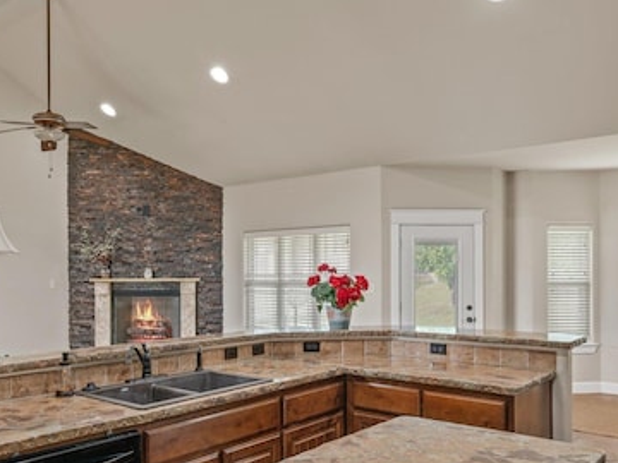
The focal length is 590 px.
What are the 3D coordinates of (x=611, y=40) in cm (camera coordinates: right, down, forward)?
(207, -130, 426)

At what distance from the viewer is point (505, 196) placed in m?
7.34

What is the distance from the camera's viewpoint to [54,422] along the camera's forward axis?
2.21m

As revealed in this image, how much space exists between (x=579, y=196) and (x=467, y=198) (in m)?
1.67

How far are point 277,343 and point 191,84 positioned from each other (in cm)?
307

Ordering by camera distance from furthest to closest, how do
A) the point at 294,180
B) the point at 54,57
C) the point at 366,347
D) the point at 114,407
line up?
the point at 294,180
the point at 54,57
the point at 366,347
the point at 114,407

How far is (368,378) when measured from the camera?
3.44 m

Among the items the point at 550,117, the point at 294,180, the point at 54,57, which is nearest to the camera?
the point at 550,117

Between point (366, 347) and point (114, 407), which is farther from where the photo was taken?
point (366, 347)

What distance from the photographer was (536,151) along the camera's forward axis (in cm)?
607

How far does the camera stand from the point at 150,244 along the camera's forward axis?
8.06 m

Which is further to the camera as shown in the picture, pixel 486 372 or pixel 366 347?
pixel 366 347

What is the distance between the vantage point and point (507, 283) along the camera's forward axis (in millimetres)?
7424

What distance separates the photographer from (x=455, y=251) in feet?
22.3

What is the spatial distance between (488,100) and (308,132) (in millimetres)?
1846

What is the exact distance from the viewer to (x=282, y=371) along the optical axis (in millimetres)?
3359

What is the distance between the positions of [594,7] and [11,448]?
418cm

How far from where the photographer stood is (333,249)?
7014 mm

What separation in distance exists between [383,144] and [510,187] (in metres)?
2.19

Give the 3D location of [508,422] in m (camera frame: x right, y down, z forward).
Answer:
(1.01, 0.97, 2.99)

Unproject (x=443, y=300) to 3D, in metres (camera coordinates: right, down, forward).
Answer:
(1.51, 0.79, 6.75)

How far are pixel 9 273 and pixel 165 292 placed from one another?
2.00 meters

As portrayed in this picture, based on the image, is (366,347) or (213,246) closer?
(366,347)
